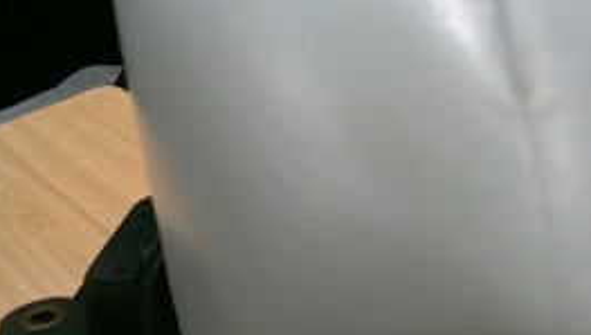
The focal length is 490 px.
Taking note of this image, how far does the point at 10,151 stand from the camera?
1.594 feet

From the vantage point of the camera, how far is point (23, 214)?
16.69 inches

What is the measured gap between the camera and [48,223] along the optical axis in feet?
1.380

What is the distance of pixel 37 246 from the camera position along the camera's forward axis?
39.9 centimetres

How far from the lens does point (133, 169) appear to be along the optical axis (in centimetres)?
49.1

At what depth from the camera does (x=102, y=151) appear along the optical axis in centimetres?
50.7

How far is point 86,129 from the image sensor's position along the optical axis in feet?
1.745
